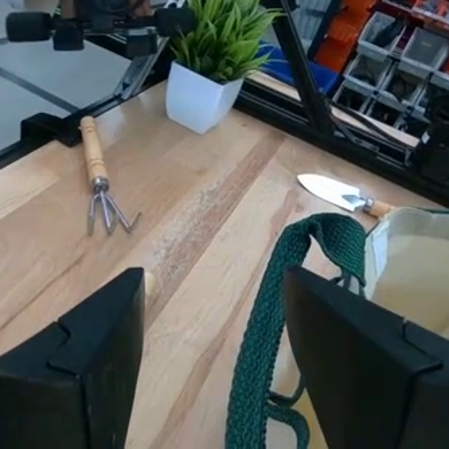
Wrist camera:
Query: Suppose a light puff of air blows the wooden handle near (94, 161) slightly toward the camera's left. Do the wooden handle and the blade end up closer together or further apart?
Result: further apart
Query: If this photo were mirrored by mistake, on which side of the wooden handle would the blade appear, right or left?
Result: left
